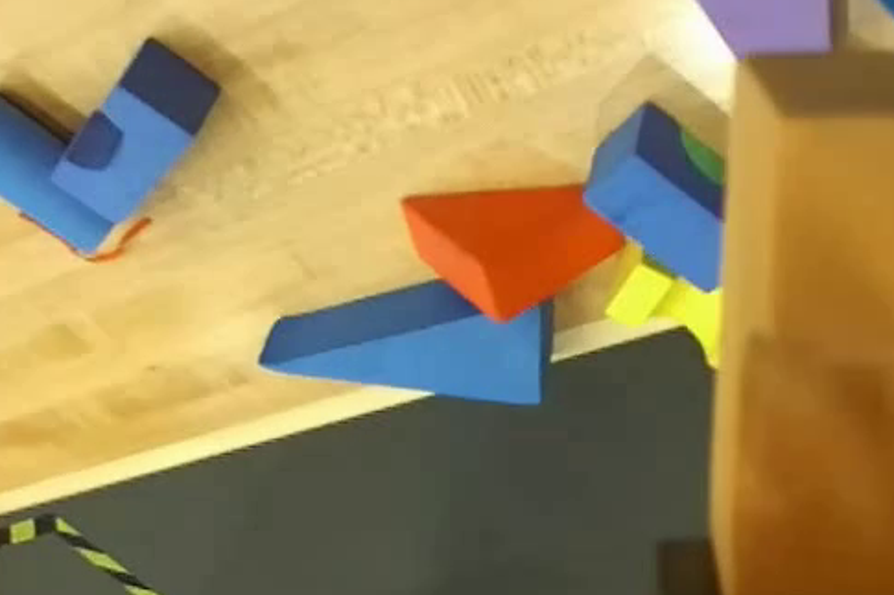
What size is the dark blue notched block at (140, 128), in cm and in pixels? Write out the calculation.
Real span ~ 7.9 cm
Edges: (85, 203), (189, 64)
Span in the image = sqrt((189 - 85)**2 + (203 - 64)**2) = 174 px
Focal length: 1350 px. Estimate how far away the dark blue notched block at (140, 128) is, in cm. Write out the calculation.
Depth = focal length * real span / span in the image = 1350 * 7.9 / 174 = 61.3 cm
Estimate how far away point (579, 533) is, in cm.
225.9
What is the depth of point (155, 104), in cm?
57.5
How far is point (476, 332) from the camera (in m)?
0.657
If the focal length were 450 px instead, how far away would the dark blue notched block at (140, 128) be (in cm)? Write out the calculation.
Depth = focal length * real span / span in the image = 450 * 7.9 / 174 = 20.4 cm
